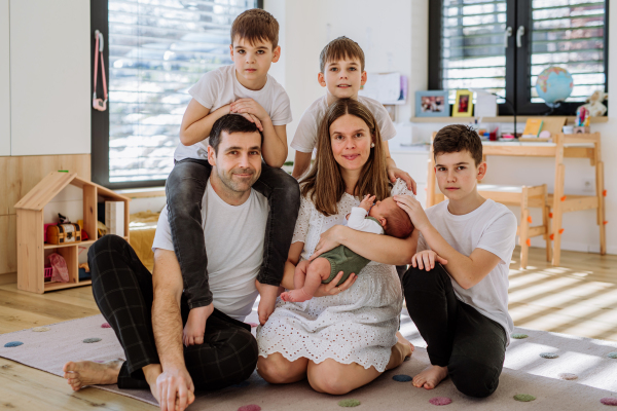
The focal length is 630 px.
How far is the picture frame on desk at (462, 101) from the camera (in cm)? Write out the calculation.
Endpoints: (462, 89), (462, 116)
True size ≈ 21.2 cm
Size in pixels = 116 − 89 = 27 px
Depth = focal length × true size ÷ size in pixels = 630 × 21.2 ÷ 27 = 494.7 cm
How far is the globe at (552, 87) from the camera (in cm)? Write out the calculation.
Endpoints: (540, 97), (567, 71)
True size ≈ 25.8 cm
Size in pixels = √((567 − 540)² + (97 − 71)²) = 37 px
Depth = focal length × true size ÷ size in pixels = 630 × 25.8 ÷ 37 = 439.3 cm
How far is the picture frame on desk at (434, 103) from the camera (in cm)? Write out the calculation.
Endpoints: (415, 103), (448, 103)
True size ≈ 26.8 cm
Size in pixels = 448 − 415 = 33 px
Depth = focal length × true size ÷ size in pixels = 630 × 26.8 ÷ 33 = 511.6 cm
